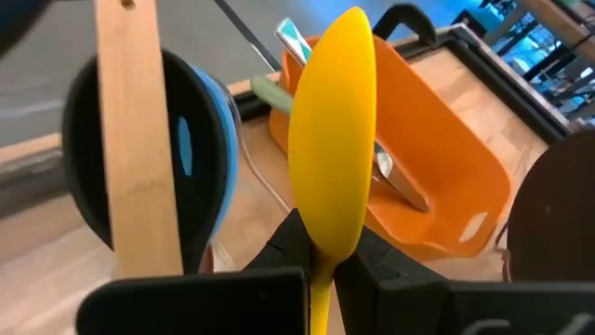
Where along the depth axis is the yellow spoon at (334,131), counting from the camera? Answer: ~6.5 centimeters
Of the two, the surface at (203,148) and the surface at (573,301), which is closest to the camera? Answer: the surface at (573,301)
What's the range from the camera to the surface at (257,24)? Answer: ~185.8 centimeters
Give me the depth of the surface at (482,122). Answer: ~47.9 centimeters
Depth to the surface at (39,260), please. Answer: ~16.6 centimeters
